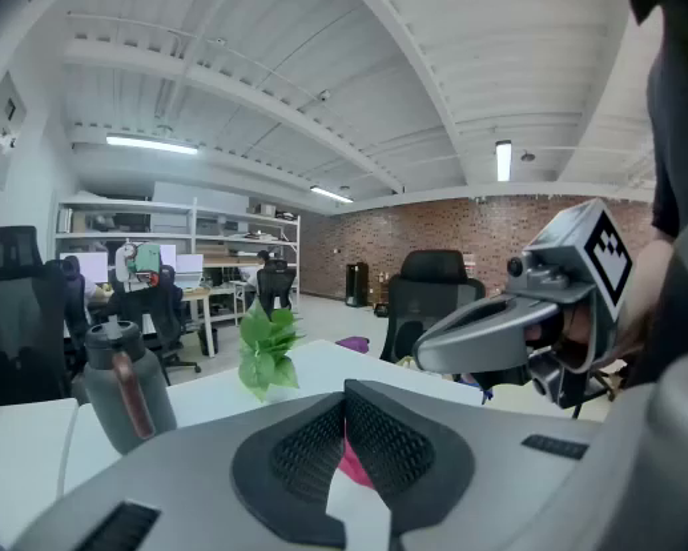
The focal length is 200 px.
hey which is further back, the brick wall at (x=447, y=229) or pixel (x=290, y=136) I'd go with the brick wall at (x=447, y=229).
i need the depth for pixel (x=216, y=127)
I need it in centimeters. It's about 209.7 cm away.
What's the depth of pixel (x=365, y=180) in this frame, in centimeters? 410.9 cm.
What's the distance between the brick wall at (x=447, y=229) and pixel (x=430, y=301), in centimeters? approx 363.2 cm
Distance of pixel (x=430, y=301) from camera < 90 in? yes
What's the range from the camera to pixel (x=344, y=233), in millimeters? About 5386 mm.
